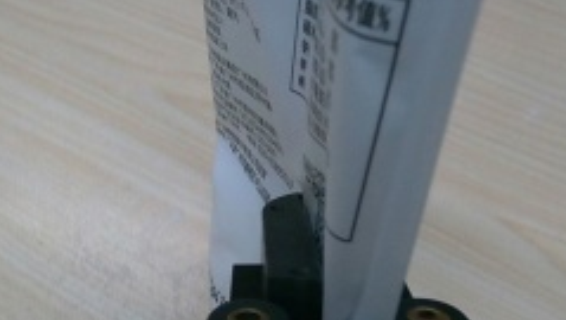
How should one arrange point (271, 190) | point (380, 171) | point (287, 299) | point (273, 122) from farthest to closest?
point (271, 190), point (273, 122), point (287, 299), point (380, 171)

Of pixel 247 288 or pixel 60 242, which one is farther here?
pixel 60 242

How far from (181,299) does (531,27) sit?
0.970 feet

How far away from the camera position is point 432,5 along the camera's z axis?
0.048 metres

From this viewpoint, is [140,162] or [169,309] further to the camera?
[140,162]

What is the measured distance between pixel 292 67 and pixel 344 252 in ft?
0.114

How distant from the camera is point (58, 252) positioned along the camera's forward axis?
17.6 cm

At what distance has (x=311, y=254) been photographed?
3.35 inches

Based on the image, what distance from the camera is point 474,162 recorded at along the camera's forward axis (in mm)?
242

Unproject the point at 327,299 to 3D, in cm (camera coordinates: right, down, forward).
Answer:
(0.6, 2.0, 7.2)

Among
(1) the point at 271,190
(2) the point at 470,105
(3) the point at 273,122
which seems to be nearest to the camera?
(3) the point at 273,122

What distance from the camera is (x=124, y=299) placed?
6.57 inches

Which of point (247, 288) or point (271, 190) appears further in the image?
point (271, 190)

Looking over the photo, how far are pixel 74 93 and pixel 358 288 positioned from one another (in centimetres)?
20.7

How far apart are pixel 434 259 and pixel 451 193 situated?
1.53 inches

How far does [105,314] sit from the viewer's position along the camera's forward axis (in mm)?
162

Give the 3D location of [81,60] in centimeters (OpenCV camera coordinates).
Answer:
(-10.0, -4.9, 25.6)

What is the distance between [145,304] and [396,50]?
14.1cm

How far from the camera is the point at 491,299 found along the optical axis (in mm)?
188

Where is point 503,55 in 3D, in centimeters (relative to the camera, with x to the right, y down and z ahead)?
(13.0, -6.1, 31.6)

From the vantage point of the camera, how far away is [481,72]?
11.75 inches

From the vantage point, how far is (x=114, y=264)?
17.6cm

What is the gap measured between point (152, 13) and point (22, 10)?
69 millimetres
